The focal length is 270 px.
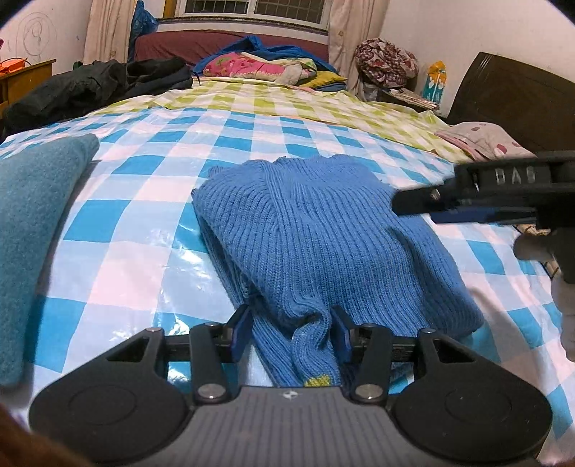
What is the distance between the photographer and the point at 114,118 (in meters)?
0.45

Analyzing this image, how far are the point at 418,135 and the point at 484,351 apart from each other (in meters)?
0.77

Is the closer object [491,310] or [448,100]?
[491,310]

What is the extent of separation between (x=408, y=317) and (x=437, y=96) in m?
2.04

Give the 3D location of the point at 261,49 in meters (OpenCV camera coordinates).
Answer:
(-0.208, -1.432, 1.506)

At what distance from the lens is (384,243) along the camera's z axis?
0.525ft

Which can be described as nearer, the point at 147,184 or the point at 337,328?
the point at 337,328

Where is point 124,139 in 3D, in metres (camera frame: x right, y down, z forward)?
(-0.266, -0.178, 0.344)

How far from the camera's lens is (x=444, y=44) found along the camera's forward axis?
1282 mm

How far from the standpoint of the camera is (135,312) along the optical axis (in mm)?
151

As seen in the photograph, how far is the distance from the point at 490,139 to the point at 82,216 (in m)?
1.15

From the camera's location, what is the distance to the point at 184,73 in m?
0.75

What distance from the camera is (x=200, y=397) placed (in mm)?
57

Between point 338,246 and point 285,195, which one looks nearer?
point 338,246

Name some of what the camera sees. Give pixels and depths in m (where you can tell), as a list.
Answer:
- teal folded garment [32,215]
- blue knit sweater [316,230]: 0.158 m
- blue checkered sheet [151,230]: 0.201 m

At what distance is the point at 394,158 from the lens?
506 millimetres

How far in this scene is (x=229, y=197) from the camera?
18.0 centimetres

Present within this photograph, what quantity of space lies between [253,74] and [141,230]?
5.362ft
